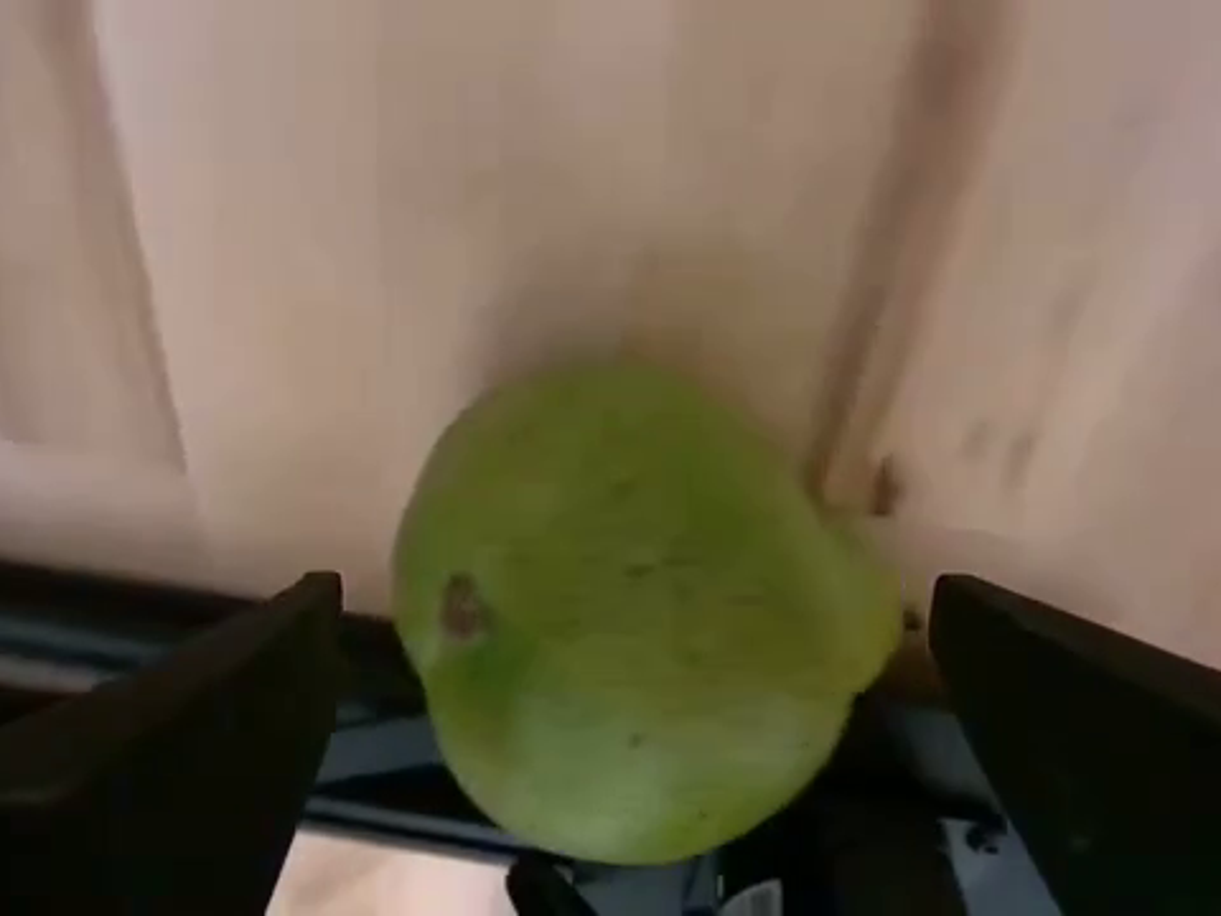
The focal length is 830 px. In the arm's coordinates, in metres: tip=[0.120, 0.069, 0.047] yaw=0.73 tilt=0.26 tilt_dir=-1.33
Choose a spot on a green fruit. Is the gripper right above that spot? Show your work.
Green fruit: at (632, 611)
Where the gripper would land: (652, 588)
Error right in the picture ≈ -0.002 m
Error up in the picture ≈ -0.002 m
Picture right, in the arm's axes = (cos(yaw), sin(yaw)) = (cos(0.73), sin(0.73)) = (0.745, 0.667)
Picture up, in the arm's axes = (-sin(yaw), cos(yaw)) = (-0.667, 0.745)
Move = error right × picture right + error up × picture up = -0.002 × (0.745, 0.667) + (-0.002) × (-0.667, 0.745) = (0.000, -0.003) m
Target = tip + move = (0.120, 0.069) + (0.000, -0.003) = (0.120, 0.066) m
Distance to move = √(0.000² + (-0.003)²) = 0.003 m
Lined up (within 0.02 m)? 0.003 < 0.02, so yes
